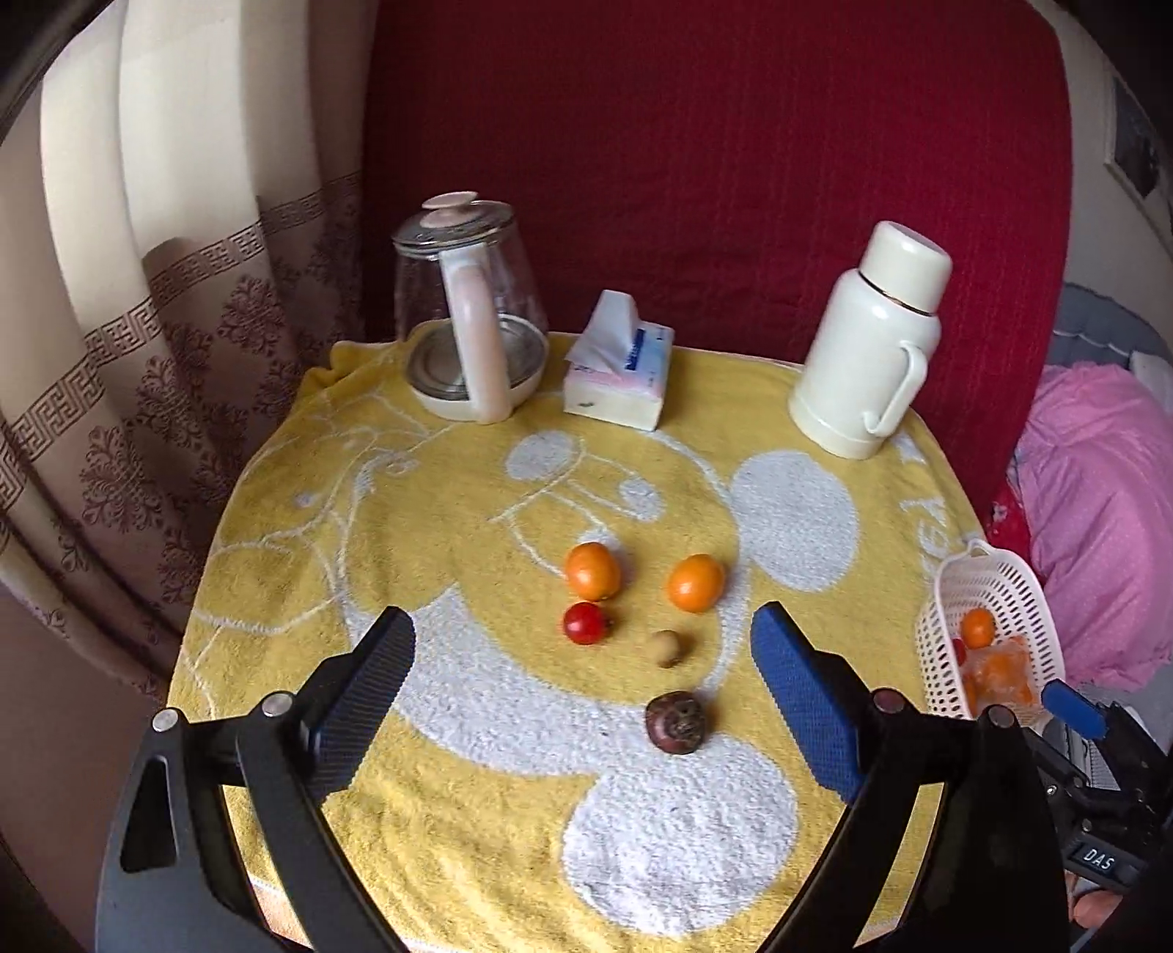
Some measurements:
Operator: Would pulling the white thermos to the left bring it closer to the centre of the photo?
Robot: yes
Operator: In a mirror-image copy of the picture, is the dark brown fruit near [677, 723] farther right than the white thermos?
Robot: yes
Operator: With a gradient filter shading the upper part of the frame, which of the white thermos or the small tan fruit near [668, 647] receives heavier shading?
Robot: the white thermos
